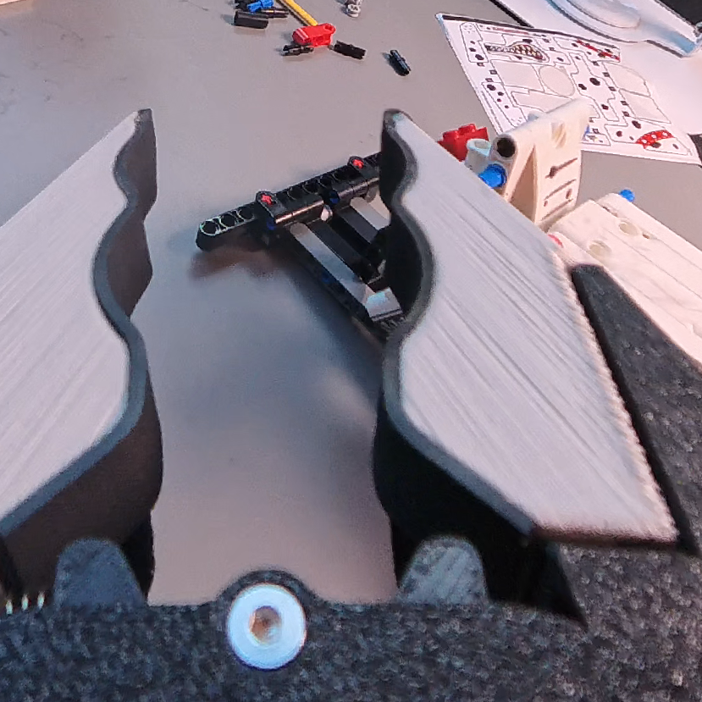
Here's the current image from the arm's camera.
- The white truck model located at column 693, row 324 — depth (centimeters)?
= 17.0
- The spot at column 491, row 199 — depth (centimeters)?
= 10.7
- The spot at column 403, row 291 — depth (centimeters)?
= 11.0
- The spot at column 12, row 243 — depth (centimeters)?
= 9.1
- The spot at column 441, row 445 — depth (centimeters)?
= 7.5
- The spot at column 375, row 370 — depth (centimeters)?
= 23.8
